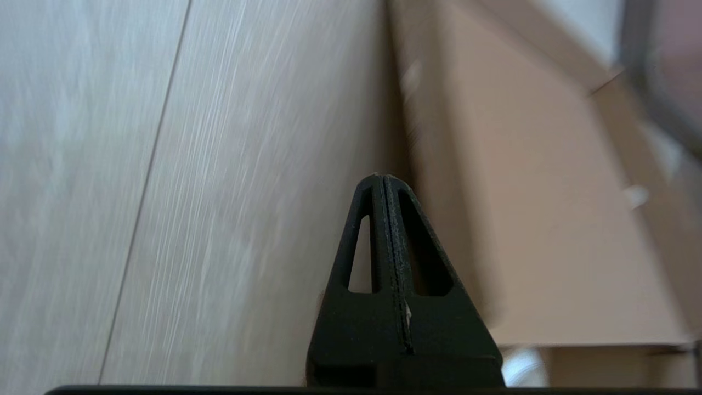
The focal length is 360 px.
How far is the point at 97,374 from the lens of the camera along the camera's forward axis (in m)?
0.206

